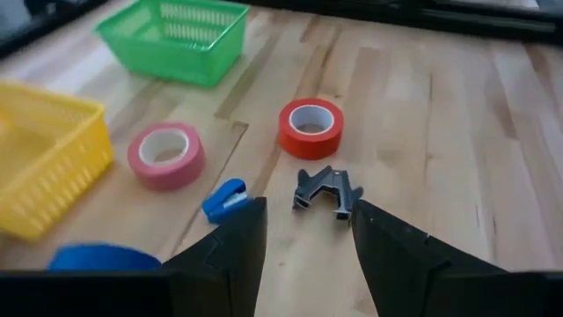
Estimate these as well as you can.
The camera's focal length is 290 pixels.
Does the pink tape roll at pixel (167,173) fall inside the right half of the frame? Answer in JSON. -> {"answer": "no"}
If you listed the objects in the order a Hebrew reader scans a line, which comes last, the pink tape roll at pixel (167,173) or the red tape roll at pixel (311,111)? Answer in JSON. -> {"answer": "the pink tape roll"}
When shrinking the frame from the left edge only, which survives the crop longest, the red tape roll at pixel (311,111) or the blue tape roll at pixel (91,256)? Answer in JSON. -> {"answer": "the red tape roll"}
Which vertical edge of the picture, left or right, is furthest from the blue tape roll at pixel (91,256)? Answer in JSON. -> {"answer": "right"}
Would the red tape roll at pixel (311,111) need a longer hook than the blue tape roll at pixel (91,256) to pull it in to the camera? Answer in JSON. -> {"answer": "yes"}
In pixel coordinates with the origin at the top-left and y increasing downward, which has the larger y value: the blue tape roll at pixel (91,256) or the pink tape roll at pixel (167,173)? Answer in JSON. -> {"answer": "the blue tape roll"}
